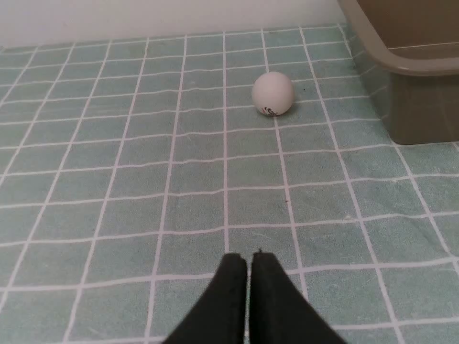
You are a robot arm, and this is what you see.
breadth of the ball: 3.9 centimetres
